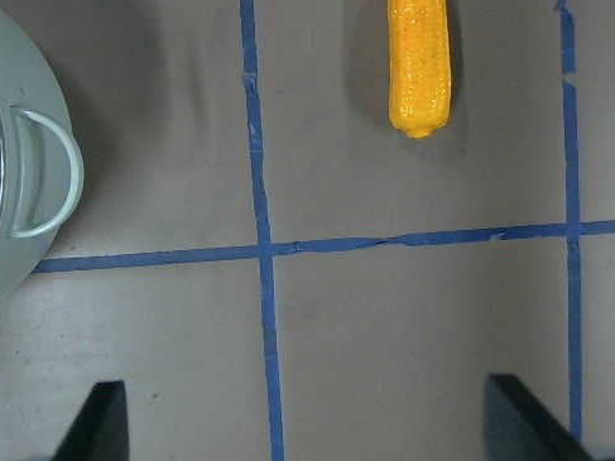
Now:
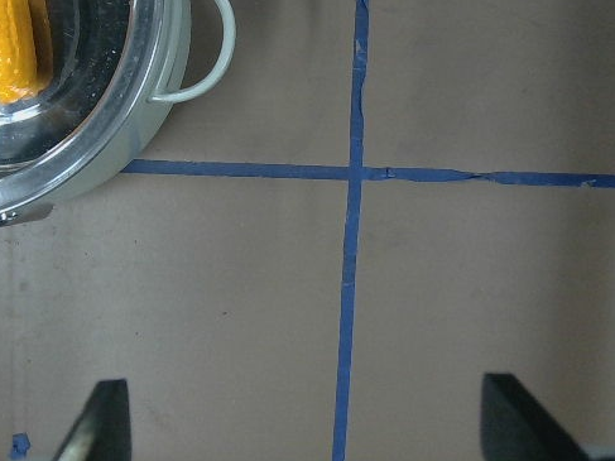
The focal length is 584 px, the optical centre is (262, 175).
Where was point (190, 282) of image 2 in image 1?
[118, 369]
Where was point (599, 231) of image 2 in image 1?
[514, 282]
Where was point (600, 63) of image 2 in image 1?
[494, 118]
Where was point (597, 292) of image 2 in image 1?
[521, 342]
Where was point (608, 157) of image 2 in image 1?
[514, 209]
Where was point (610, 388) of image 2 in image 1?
hidden
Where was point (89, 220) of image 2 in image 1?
[15, 320]
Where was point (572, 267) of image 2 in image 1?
[492, 319]
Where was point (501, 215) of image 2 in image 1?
[414, 276]
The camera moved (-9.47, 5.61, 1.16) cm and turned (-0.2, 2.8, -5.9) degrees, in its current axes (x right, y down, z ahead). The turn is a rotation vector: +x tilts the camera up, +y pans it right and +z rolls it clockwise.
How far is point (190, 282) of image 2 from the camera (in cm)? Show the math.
Same point in image 1: (118, 369)
Lens distortion: small
Without the rotation = (118, 369) rotated by (0.2, -2.8, 5.9) degrees = (68, 352)
Parallax in x = 68 - 190 = -122 px
Pixels from centre = 68 - 262 = -194 px
Depth = (focal length * move right - pixels from centre * move ahead) / parallax = (584 * (-9.47) - (-194) * 1.16) / (-122) = (-5530.48 - (-225.04)) / (-122) = -5305.44 / (-122) = 43.5 cm
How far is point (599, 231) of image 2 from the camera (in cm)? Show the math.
Same point in image 1: (514, 282)
Lens distortion: small
Without the rotation = (514, 282) rotated by (0.2, -2.8, 5.9) degrees = (469, 301)
Parallax in x = 469 - 599 = -130 px
Pixels from centre = 469 - 262 = 207 px
Depth = (focal length * move right - pixels from centre * move ahead) / parallax = (584 * (-9.47) - 207 * 1.16) / (-130) = (-5530.48 - 240.12) / (-130) = -5770.6 / (-130) = 44.4 cm
